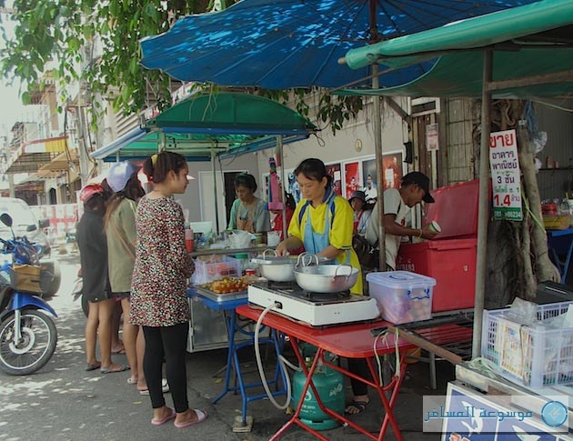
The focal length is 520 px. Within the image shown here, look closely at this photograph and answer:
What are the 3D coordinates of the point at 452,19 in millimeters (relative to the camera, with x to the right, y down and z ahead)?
(1343, -1626, 4184)

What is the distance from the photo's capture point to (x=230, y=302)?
372 centimetres

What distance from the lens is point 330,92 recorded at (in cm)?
354

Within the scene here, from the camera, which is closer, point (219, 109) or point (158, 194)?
point (158, 194)

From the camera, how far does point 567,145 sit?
22.4ft

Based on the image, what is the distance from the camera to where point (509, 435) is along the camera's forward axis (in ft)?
5.90

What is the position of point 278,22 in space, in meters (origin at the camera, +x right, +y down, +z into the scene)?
(-0.06, -1.42, 3.69)

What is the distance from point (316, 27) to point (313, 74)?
36.0 inches

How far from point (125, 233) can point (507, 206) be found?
304cm

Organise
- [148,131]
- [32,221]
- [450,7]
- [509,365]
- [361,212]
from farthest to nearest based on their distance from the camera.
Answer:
[32,221] → [361,212] → [148,131] → [450,7] → [509,365]

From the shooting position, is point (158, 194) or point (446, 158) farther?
point (446, 158)

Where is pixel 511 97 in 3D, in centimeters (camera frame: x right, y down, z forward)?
(147, -80, 338)

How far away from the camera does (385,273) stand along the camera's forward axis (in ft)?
9.78

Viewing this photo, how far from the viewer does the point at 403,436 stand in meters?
3.46

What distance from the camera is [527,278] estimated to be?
4309 mm

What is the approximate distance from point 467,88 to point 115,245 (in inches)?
122

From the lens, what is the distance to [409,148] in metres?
7.40

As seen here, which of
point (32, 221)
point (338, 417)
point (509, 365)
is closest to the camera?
point (509, 365)

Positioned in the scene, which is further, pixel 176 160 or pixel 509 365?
pixel 176 160

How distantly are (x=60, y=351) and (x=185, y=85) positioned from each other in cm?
466

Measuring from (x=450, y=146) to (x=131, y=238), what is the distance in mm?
4442

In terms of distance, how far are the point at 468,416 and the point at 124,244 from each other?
129 inches

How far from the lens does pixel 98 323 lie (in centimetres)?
501
